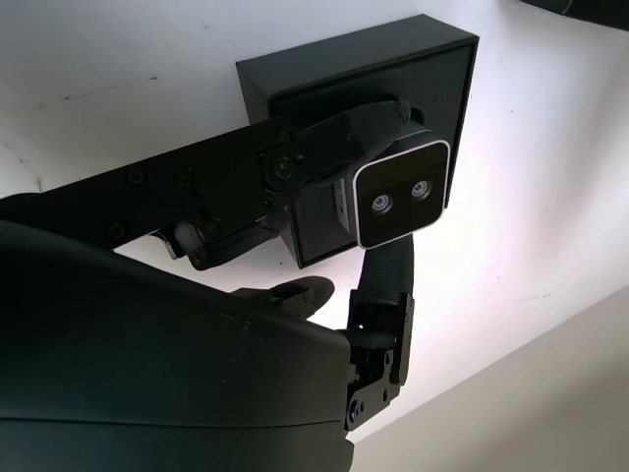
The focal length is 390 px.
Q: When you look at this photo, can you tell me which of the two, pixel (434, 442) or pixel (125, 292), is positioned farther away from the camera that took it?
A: pixel (434, 442)
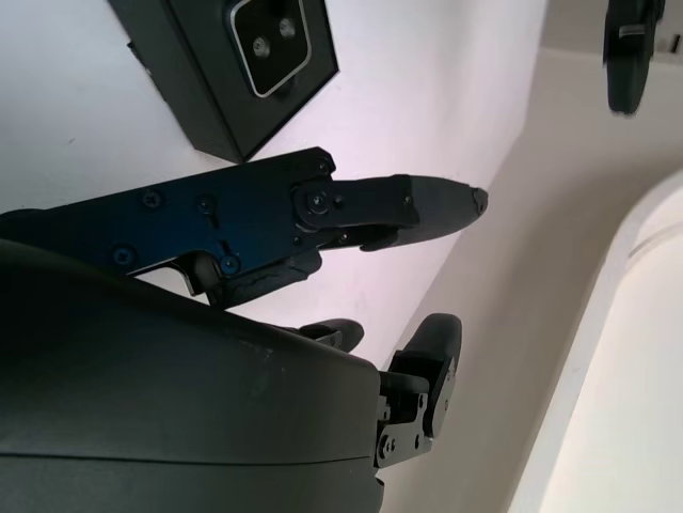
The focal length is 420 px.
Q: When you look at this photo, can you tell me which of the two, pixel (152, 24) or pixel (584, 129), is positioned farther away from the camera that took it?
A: pixel (584, 129)
